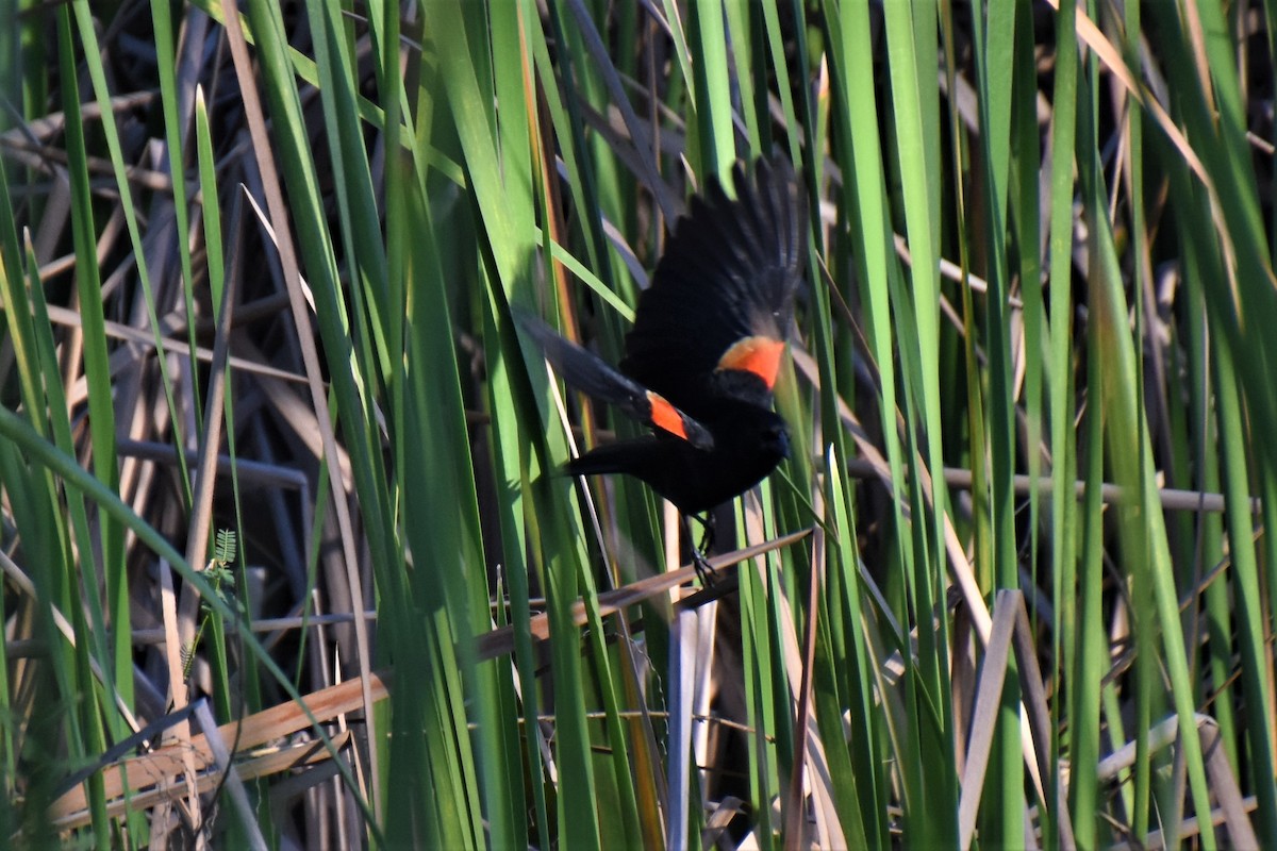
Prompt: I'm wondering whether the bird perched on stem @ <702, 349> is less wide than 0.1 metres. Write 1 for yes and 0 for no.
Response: 0

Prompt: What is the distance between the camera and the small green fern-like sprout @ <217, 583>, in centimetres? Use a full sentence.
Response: The range from the camera to the small green fern-like sprout @ <217, 583> is 126.6 centimetres.

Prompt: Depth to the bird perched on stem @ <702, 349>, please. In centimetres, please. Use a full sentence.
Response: Seen from the camera, the bird perched on stem @ <702, 349> lies at a depth of 153.1 centimetres.

